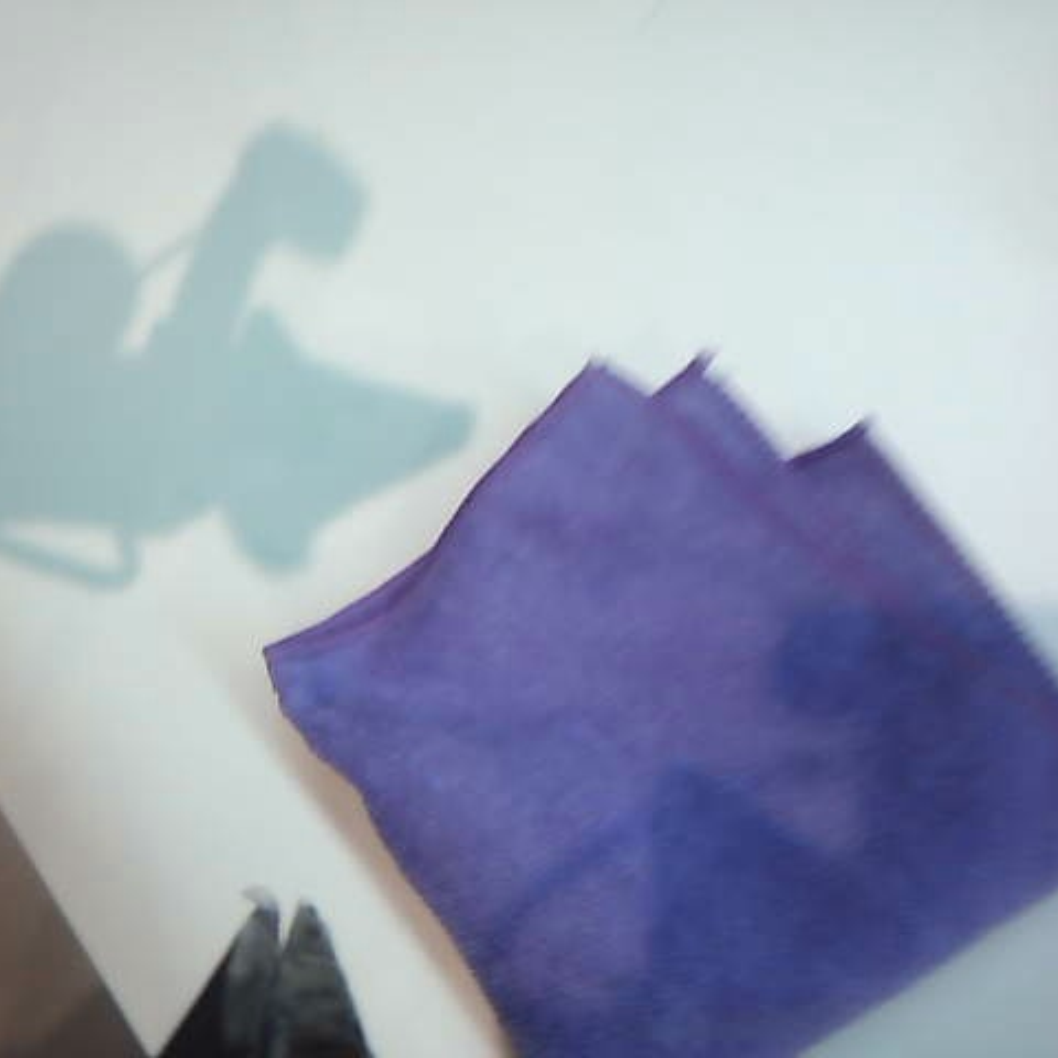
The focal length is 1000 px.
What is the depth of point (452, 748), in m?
0.260
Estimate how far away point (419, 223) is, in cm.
34.3
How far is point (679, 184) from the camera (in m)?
0.309
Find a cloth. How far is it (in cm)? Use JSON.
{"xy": [710, 750], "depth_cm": 25.1}
